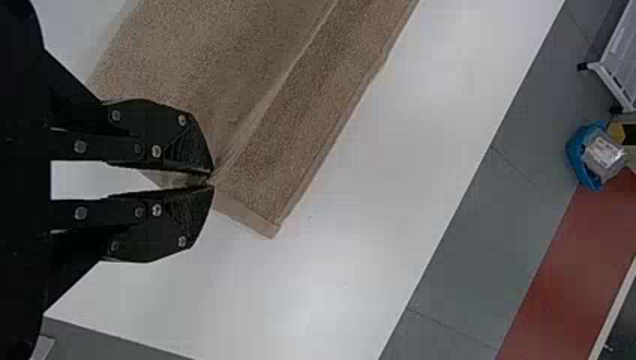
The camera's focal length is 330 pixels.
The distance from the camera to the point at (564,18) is 159.8 centimeters.
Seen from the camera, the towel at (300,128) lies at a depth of 29.5 centimeters.
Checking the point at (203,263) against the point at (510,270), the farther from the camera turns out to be the point at (510,270).
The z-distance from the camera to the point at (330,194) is 32.0 centimeters.
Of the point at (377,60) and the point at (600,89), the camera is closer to the point at (377,60).
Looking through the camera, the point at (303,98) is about 29.2 centimeters away.
